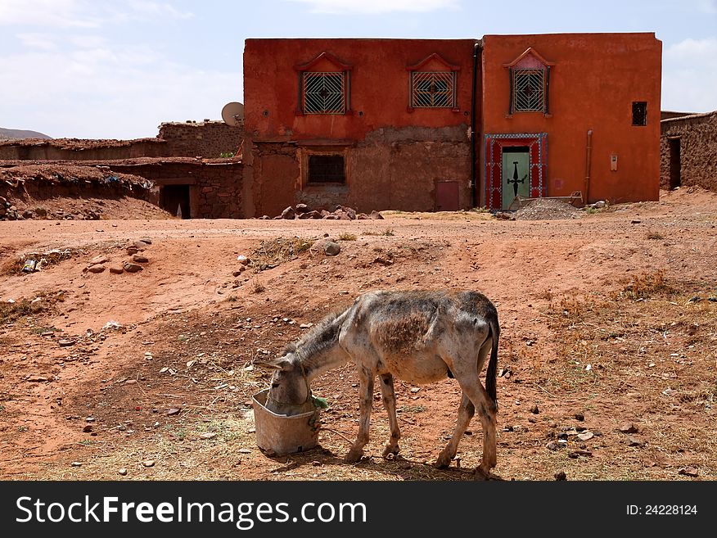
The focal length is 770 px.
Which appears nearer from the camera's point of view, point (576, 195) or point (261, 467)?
point (261, 467)

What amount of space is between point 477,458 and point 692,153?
30.1 meters

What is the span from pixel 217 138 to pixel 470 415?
3280 cm

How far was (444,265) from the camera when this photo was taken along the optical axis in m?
11.4

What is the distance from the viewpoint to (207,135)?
37031mm

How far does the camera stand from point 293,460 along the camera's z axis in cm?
682

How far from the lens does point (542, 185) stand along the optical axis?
27375 millimetres

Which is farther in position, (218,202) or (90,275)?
(218,202)

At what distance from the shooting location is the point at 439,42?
92.3 feet

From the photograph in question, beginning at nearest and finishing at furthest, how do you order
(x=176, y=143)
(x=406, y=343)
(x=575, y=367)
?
1. (x=406, y=343)
2. (x=575, y=367)
3. (x=176, y=143)

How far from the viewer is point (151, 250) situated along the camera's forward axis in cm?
1293

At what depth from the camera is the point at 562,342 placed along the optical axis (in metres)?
9.18

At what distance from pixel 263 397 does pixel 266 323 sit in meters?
2.94

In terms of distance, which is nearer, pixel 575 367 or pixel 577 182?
pixel 575 367

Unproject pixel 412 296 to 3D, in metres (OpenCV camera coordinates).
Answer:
(0.47, 0.23, 6.61)

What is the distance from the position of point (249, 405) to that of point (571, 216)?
15082mm

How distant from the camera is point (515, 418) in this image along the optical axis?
7.67 m

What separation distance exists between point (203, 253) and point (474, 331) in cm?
757

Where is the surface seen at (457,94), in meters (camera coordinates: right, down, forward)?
(3.64, -6.38, 28.28)

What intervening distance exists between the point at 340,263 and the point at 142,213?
13122 mm

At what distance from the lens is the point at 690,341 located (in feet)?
29.0

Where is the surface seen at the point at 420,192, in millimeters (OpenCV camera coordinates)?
(2268, -2794, 28375)

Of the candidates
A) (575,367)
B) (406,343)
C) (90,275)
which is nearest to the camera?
(406,343)
